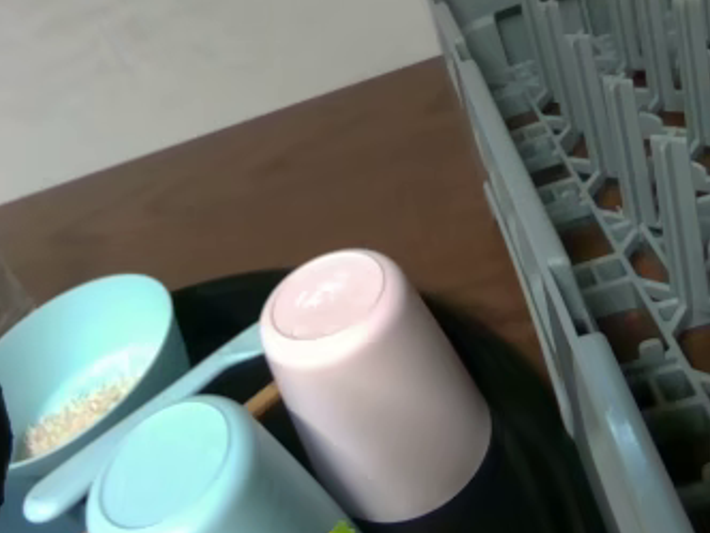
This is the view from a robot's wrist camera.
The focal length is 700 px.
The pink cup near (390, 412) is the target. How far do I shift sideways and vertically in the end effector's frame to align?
The alignment correction needed for the pink cup near (390, 412) in the gripper's own frame is 0.4 in to the right and 4.1 in down.

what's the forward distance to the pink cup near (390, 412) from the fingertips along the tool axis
That'd be 4.5 in.

